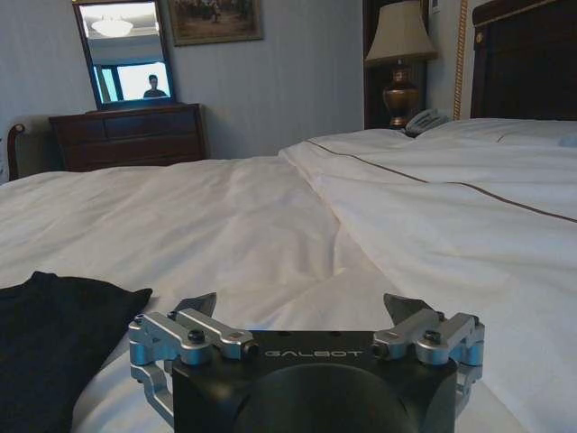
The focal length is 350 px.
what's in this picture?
A robot gripper faces a bed with white bedding and a piece of black fabric on it, with a lamp, a phone, a dark wood dresser and a mirror in the background.

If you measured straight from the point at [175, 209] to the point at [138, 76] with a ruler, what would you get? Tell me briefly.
Around 9.3 ft.

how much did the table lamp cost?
Can't tell from the photo.

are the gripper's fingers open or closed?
The fingers are open, spread well apart.

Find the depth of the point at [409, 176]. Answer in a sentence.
I'd say 2.0 ft.

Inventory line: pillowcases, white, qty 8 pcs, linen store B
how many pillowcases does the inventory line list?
8 pcs

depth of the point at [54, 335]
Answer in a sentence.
Its depth is about 1.2 ft.

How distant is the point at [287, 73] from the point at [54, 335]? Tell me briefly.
approx 10.9 ft

